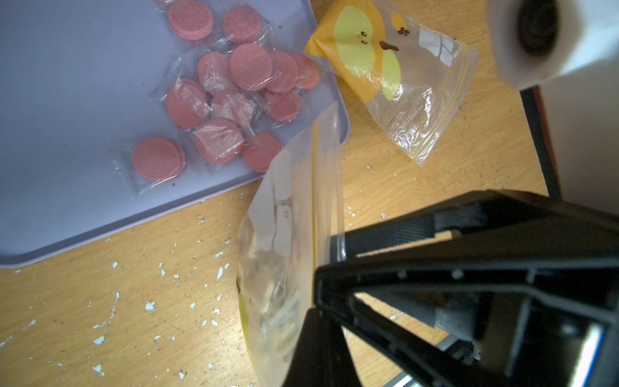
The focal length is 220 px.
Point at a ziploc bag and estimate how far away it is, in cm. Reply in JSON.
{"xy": [407, 69], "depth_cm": 25.1}
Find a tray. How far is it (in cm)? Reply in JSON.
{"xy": [87, 54], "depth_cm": 21.4}
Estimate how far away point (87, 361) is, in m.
0.215
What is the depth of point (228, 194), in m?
0.252
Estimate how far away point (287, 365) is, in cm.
13.0
